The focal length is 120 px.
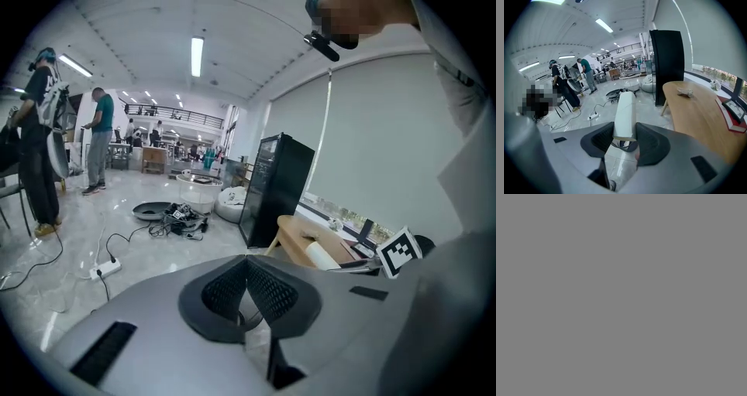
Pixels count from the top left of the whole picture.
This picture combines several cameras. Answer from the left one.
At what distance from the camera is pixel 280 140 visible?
812mm

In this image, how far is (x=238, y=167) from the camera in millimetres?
2729

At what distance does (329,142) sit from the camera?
117.8 cm

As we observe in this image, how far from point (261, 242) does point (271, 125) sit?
254.4cm

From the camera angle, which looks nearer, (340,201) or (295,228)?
(295,228)

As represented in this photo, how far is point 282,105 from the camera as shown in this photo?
2.04 meters

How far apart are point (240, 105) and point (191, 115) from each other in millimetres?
4074

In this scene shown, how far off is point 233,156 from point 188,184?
125.76 inches

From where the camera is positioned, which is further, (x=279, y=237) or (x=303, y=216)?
(x=303, y=216)

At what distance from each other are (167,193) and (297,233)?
2.08 m

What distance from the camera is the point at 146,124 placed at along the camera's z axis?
4319mm

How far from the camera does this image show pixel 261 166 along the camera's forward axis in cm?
106.1

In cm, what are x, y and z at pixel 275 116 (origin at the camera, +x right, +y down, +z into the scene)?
(68.6, -184.7, 223.0)

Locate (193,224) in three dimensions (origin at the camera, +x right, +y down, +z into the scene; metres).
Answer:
(-0.521, 0.253, 1.111)

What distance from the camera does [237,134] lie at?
404.7 centimetres

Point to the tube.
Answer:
[321,254]

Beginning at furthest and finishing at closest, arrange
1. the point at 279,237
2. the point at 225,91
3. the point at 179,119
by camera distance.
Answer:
1. the point at 179,119
2. the point at 225,91
3. the point at 279,237

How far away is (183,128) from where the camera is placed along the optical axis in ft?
17.97
